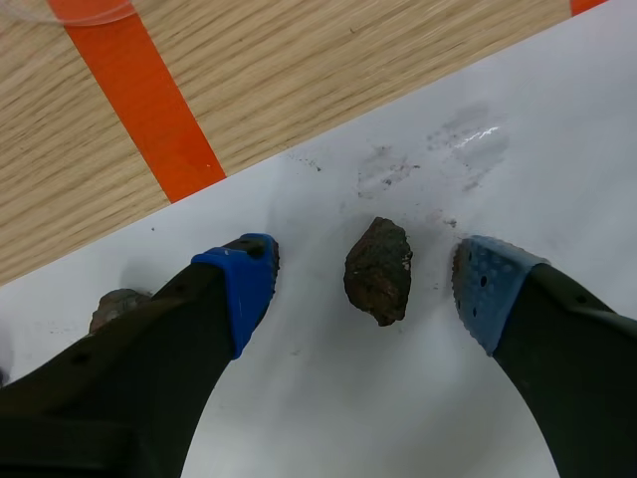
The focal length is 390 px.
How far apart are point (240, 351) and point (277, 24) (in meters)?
0.088

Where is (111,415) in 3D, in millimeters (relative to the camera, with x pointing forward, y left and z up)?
(66, 36, -29)

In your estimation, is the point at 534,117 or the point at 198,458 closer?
the point at 534,117

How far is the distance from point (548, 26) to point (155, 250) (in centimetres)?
12.5

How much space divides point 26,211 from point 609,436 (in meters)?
0.164

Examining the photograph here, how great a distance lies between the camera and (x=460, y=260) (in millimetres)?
114

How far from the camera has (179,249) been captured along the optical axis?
4.91 inches

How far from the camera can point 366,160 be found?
0.359ft

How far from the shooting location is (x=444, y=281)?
0.122 metres

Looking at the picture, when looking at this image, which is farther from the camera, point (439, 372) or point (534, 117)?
point (439, 372)

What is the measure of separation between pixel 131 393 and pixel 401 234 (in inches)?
2.98

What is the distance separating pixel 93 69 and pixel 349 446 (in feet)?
0.505

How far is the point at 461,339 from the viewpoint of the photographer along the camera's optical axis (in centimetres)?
13.0

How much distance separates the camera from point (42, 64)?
0.106 metres

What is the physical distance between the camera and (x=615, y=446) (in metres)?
0.070

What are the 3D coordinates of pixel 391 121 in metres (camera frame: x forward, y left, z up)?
(0.105, -0.019, 0.033)

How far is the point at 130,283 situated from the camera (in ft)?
0.430

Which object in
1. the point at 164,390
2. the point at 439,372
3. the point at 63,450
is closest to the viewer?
the point at 63,450

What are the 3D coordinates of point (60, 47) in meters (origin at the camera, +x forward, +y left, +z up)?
(0.104, 0.071, 0.054)

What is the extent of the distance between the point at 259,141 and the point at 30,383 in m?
0.076

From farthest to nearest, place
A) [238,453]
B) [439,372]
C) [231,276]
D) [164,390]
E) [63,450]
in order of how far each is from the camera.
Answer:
[238,453] > [439,372] > [231,276] > [164,390] > [63,450]

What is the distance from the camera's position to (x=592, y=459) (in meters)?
0.077

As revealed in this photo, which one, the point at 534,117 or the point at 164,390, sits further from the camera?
the point at 534,117
